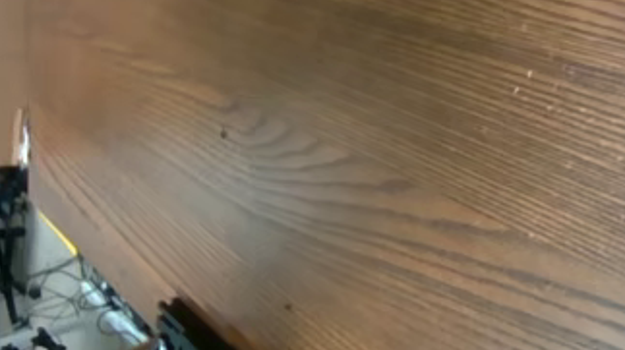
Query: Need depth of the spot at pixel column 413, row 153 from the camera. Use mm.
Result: 361 mm.
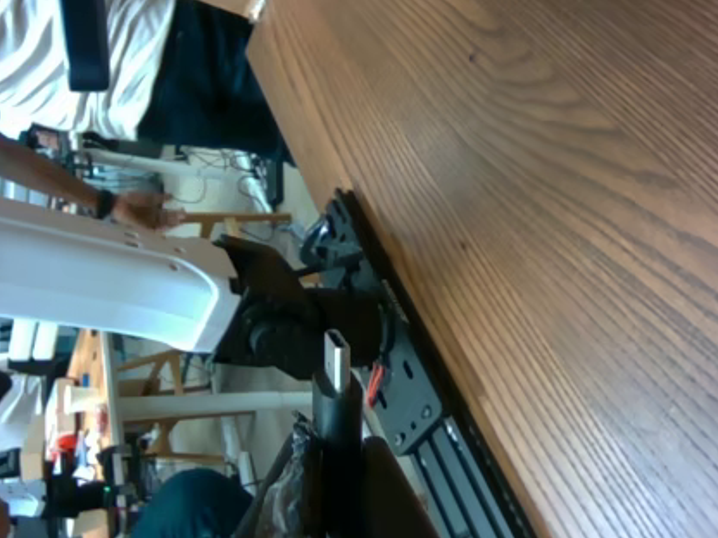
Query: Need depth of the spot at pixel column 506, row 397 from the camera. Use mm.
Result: 374 mm.
